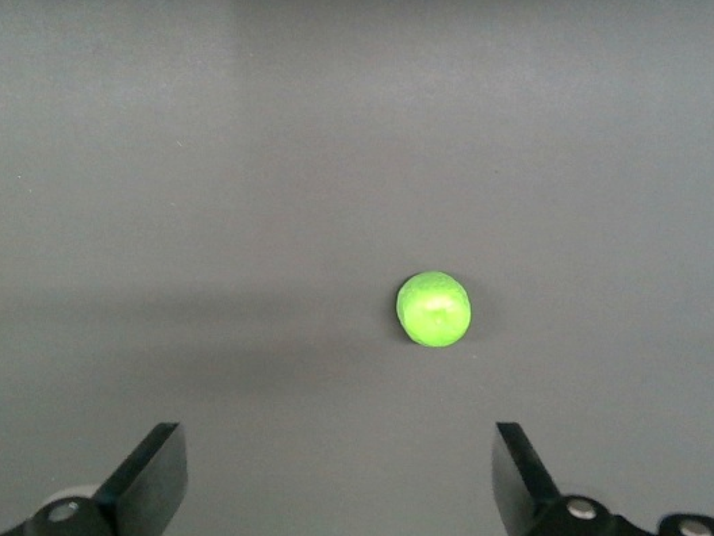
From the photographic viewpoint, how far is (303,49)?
0.517m

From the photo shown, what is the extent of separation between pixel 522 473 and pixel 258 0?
0.515 meters

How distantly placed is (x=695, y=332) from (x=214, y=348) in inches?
21.20

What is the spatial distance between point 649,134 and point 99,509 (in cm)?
58.1

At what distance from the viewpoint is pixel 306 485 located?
2.057 feet

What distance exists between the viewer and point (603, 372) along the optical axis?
0.589 metres

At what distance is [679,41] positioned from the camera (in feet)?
1.673

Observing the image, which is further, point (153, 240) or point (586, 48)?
point (153, 240)

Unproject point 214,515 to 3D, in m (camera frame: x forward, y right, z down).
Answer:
(0.638, -0.172, 0.298)

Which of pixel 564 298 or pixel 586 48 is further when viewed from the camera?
pixel 564 298

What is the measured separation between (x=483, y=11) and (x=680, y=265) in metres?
0.343

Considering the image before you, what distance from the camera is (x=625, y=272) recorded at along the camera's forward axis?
56.3 cm

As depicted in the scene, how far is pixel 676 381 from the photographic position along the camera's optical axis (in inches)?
23.22

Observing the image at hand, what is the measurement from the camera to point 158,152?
54.2 cm

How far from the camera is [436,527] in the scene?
2.090 feet

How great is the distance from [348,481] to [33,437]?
1.228 ft

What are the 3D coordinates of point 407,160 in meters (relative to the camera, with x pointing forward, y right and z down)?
(0.540, 0.053, -0.112)

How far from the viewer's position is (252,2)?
50.9cm

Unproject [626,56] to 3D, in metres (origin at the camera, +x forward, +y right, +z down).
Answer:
(0.514, 0.271, -0.213)

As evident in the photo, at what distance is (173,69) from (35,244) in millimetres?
243
